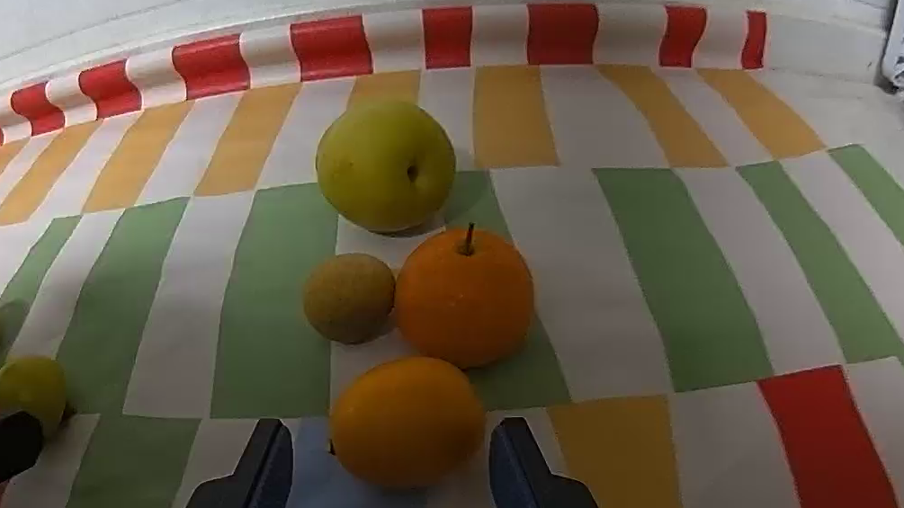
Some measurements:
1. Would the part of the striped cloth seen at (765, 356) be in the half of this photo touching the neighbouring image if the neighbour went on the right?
Yes.
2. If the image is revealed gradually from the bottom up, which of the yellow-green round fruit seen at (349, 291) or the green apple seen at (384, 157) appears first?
The yellow-green round fruit.
